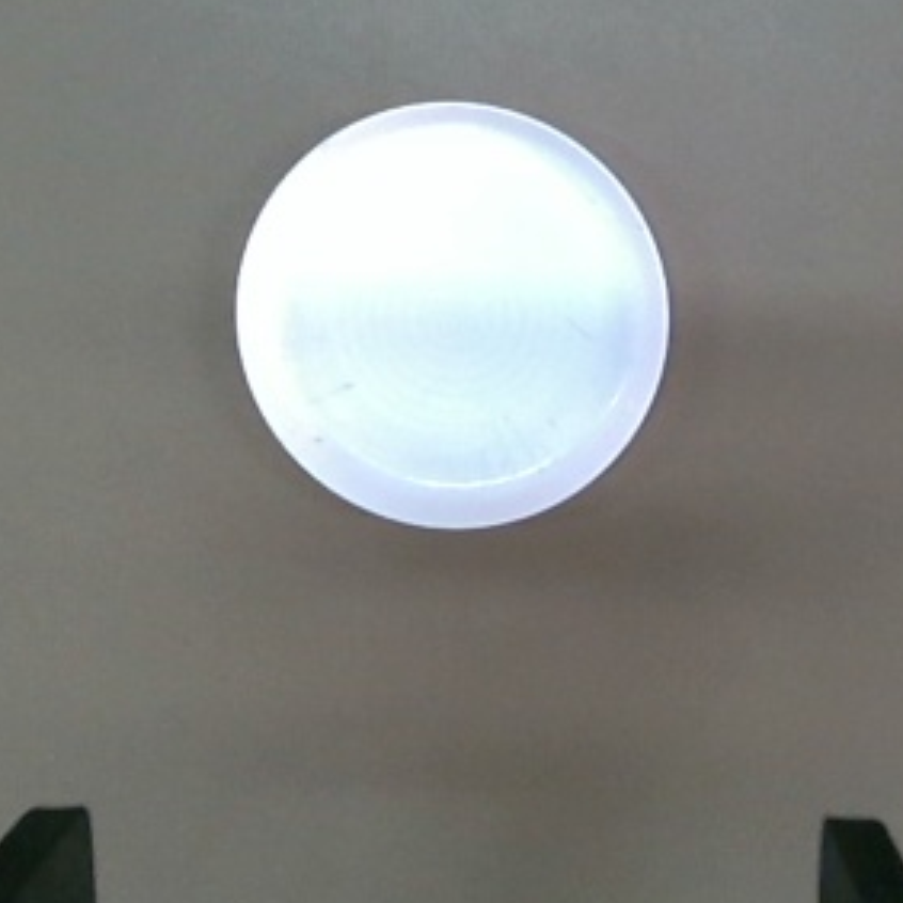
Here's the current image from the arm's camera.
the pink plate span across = 187 millimeters.
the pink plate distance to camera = 545 millimeters.
